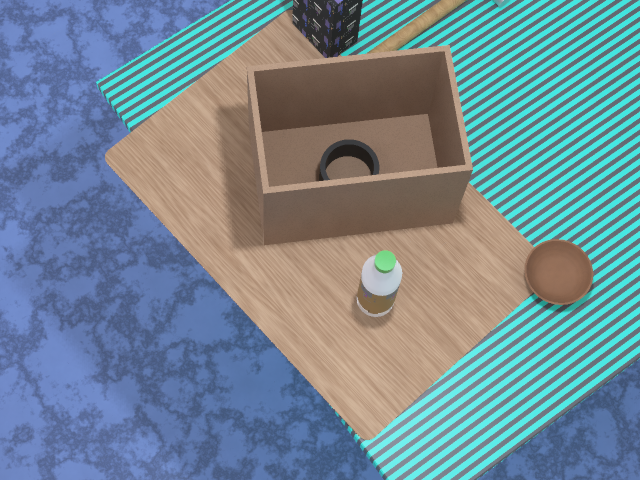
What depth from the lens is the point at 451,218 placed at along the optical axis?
80.96 inches

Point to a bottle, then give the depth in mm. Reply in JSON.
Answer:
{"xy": [379, 284], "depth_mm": 1891}

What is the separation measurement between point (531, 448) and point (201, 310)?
0.753 meters

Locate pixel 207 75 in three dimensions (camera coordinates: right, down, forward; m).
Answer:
(-0.184, -0.268, 2.150)

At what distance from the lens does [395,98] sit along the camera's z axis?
2.066 m

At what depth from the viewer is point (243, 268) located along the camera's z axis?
204.2 cm

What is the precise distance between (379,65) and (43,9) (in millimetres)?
1343

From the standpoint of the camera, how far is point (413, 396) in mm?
1984

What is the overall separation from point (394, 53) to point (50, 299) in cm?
118.7

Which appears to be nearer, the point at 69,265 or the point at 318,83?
the point at 318,83

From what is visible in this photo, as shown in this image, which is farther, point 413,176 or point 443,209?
point 443,209

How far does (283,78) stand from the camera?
1.947 meters

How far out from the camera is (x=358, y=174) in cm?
209.8

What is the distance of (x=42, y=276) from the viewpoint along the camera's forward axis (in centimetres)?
283.0

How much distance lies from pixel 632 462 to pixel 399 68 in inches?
46.53

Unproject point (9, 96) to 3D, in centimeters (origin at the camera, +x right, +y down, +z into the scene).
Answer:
(-69.9, -32.3, 296.8)

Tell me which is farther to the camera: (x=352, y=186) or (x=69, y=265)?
(x=69, y=265)

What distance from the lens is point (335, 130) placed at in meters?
2.122
